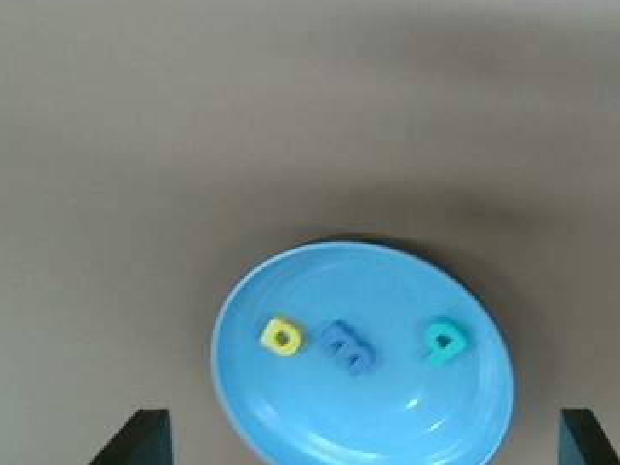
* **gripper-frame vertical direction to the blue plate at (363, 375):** down
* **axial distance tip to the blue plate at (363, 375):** 275 mm
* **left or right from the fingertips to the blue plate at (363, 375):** left
